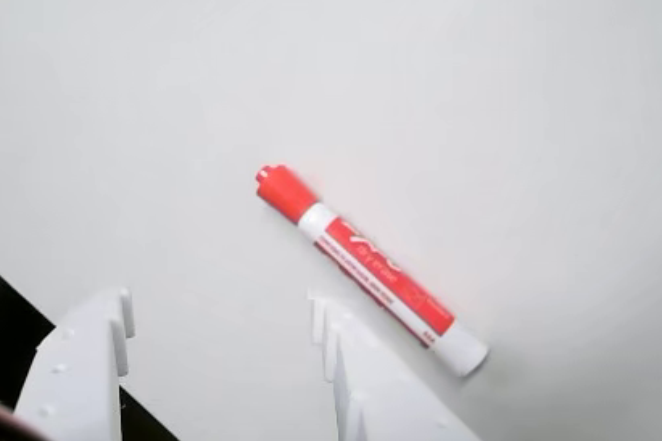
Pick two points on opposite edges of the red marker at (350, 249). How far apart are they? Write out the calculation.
Real size ≈ 12.1 cm
Opposite edges: (262, 169), (479, 366)
Size in pixels = √((479 - 262)² + (366 - 169)²) = 293 px
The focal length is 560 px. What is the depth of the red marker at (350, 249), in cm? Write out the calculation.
Distance from the camera = focal length × real size / size in pixels = 560 × 12.1 / 293 = 23.1 cm
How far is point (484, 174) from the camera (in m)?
0.219
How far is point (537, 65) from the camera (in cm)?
20.3
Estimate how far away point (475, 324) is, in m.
0.233
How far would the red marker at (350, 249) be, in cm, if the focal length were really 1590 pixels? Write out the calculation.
Distance from the camera = focal length × real size / size in pixels = 1590 × 12.1 / 293 = 65.7 cm
